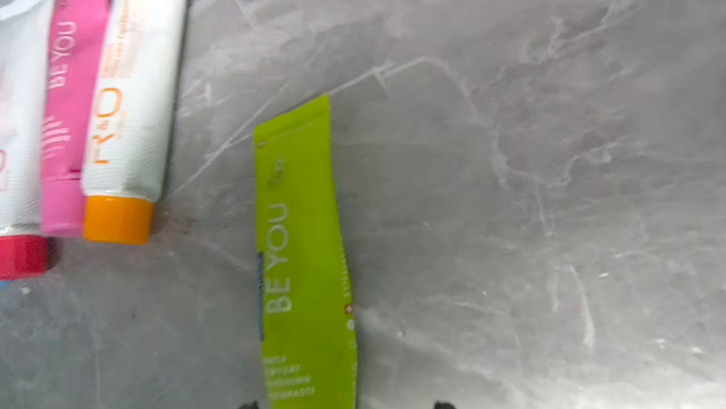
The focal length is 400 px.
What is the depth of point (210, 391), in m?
0.188
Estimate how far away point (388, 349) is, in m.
0.162
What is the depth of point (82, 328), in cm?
21.6
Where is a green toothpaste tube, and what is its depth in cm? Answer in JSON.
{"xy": [304, 279], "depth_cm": 15.2}
